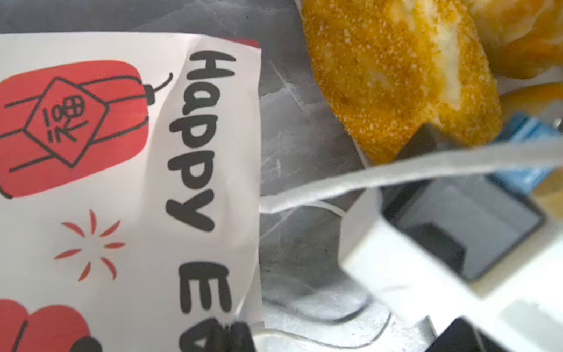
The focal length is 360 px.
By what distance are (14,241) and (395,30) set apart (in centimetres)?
19.3

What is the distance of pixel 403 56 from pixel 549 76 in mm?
153

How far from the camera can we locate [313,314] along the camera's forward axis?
0.259 metres

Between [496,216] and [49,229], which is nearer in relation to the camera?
[496,216]

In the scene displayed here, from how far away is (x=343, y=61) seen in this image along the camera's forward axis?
20.3cm

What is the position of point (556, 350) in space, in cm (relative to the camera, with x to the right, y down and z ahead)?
(6.8, 4.0, 10.6)

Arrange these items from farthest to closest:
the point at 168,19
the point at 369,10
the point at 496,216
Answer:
the point at 168,19 → the point at 369,10 → the point at 496,216

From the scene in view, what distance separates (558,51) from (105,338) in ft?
0.902

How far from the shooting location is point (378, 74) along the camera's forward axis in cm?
19.6

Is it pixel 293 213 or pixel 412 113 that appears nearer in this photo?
pixel 412 113

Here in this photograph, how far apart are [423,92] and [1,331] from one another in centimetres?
20.4

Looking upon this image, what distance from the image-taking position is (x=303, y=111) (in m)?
0.255

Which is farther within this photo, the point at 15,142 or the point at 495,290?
the point at 15,142

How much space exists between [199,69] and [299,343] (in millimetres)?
186

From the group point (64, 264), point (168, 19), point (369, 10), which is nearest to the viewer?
point (64, 264)

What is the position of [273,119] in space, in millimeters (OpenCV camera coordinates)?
(-7, -37, 252)

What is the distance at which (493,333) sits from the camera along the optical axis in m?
0.107

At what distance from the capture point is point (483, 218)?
0.325ft

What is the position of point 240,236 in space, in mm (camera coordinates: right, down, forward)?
(-15, 19, 124)

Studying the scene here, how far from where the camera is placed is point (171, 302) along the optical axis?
0.373 feet

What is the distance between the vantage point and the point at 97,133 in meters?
0.141

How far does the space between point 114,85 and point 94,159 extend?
3.4 centimetres

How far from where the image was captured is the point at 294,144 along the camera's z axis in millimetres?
255
